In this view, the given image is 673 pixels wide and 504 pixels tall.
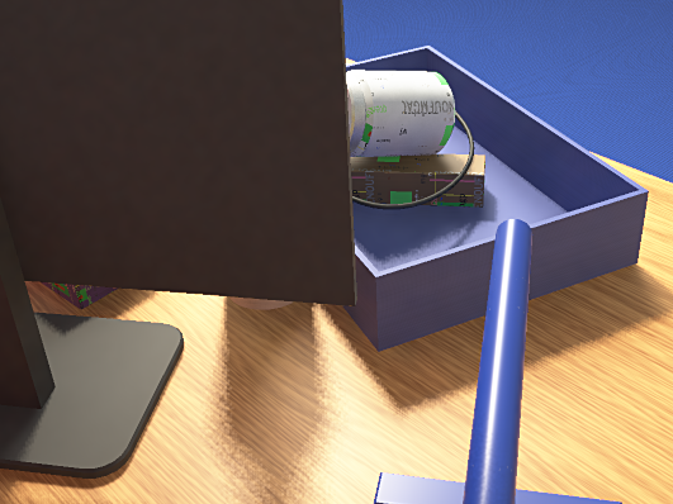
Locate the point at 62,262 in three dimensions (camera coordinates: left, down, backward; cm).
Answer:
(19.4, 0.8, -66.8)

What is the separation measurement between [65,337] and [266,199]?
28.3cm

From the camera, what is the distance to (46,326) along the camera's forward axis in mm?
807

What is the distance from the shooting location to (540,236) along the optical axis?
78.2 centimetres

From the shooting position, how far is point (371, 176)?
937 mm

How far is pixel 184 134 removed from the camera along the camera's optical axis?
1.932ft

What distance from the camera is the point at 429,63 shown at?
110.1 cm

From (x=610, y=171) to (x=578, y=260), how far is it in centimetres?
9.0

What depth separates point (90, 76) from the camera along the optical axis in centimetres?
57.8

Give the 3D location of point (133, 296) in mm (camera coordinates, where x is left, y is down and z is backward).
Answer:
(183, 41, -852)

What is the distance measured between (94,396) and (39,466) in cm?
7.4

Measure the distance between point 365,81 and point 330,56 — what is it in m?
0.351

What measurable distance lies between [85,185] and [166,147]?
69 millimetres

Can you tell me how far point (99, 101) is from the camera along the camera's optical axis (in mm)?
587

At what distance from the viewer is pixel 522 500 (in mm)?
623

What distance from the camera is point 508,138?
38.79 inches

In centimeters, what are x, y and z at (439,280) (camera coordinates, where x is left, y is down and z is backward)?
(-8.2, 2.3, -75.8)
